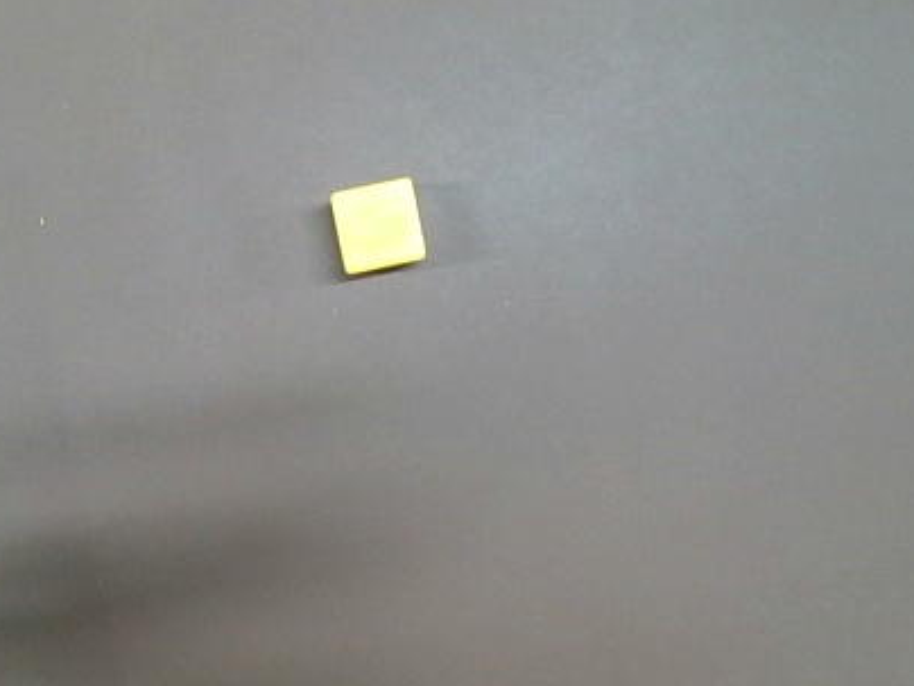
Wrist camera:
- the small yellow cube block z-depth: 528 mm
- object width the small yellow cube block: 49 mm
